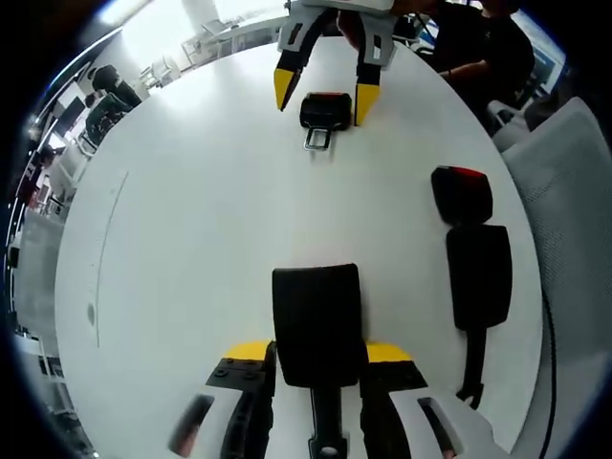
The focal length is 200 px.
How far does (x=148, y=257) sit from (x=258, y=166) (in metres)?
0.151

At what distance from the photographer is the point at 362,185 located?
0.158 metres

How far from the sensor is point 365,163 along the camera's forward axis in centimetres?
16.4

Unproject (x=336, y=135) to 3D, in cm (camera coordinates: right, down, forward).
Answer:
(2.1, -10.6, 17.7)

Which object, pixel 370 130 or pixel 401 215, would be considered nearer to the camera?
pixel 401 215

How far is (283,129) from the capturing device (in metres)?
0.186

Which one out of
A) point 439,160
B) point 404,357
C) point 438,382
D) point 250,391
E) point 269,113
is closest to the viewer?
point 250,391

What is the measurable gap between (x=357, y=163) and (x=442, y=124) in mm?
136

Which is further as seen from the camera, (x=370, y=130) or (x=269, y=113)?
(x=269, y=113)

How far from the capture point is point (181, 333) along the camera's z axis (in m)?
0.135

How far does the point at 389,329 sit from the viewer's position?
0.124 meters

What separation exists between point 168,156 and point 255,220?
0.604 feet

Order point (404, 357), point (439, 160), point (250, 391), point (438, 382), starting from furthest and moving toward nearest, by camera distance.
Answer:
point (439, 160) → point (438, 382) → point (404, 357) → point (250, 391)

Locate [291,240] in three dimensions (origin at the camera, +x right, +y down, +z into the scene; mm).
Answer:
(-18, -2, 150)

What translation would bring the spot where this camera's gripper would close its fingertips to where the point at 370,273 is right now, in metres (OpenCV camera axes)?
(0.035, -0.037, 0.022)

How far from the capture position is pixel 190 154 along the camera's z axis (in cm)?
19.3

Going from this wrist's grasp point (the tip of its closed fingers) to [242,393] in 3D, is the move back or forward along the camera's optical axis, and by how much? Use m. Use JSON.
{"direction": "back", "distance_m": 0.063}

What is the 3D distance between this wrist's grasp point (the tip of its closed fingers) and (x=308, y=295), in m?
0.035

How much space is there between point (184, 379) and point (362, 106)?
30.1 cm

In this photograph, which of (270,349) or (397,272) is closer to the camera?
(270,349)

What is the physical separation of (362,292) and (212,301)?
4.54 inches

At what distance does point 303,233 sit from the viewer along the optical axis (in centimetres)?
15.0

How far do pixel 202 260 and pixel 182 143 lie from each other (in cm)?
17.7

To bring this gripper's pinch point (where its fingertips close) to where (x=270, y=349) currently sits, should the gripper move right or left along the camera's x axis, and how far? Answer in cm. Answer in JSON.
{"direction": "left", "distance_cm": 2.6}

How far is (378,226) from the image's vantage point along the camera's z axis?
147 mm

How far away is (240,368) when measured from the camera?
0.068 m

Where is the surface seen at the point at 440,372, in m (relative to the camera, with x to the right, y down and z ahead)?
(0.095, 0.098, 0.108)
